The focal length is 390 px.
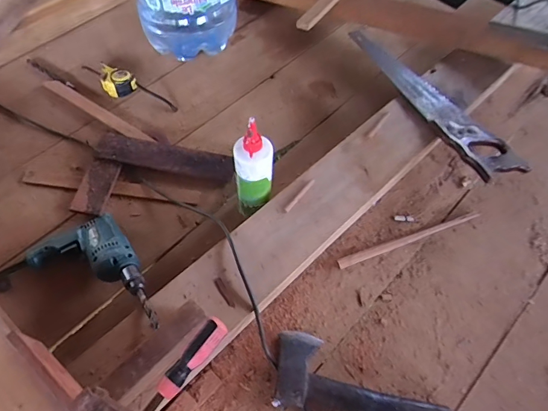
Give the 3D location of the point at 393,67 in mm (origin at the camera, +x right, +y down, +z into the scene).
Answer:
(264, -306, 898)

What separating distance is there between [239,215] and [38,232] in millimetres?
395

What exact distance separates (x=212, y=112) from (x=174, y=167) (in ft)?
0.696

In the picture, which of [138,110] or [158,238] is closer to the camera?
[158,238]

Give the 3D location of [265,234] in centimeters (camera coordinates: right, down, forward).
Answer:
(-1.6, 4.9, 66.7)

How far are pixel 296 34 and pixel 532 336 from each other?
85.8cm

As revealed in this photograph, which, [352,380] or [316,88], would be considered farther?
[316,88]

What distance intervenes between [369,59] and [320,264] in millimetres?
497

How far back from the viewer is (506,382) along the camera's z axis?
666mm

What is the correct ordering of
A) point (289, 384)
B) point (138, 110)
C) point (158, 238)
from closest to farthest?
point (289, 384)
point (158, 238)
point (138, 110)

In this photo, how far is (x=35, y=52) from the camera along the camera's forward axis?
1.012 meters

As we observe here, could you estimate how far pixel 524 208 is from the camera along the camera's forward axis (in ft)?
2.862

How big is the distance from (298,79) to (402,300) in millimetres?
583

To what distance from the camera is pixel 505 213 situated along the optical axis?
0.852 meters

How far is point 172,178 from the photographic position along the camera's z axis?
2.660 ft

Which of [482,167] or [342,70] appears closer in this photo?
[482,167]

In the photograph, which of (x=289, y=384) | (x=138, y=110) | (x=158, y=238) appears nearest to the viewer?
(x=289, y=384)

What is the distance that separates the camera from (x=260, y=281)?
0.628 m

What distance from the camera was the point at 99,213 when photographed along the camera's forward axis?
0.754 m

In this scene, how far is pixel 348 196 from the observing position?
0.727 metres

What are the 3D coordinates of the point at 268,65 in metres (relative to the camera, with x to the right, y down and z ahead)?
(-0.016, -0.365, 1.021)

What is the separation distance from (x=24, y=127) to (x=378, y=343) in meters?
0.880

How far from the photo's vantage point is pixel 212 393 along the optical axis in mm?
614
